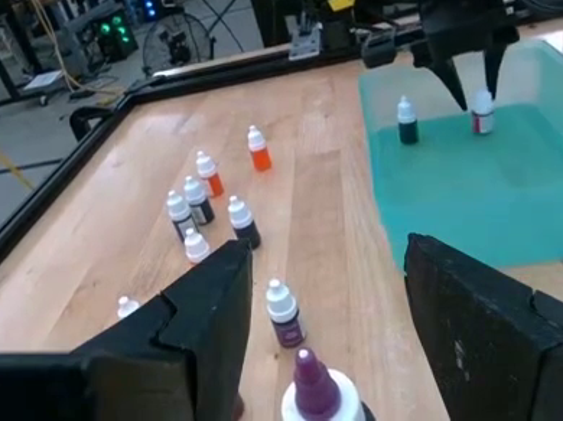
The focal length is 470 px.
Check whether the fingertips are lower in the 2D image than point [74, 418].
No.

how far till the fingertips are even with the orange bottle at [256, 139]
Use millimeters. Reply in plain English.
For the fingertips to be even with the orange bottle at [256, 139], the arm must advance 383mm.

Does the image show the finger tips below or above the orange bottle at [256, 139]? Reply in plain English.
In the image, the finger tips are below the orange bottle at [256, 139].

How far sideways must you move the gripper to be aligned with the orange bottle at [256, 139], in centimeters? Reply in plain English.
Lining my fingers up with the orange bottle at [256, 139] takes a sideways move of 3.8cm left.

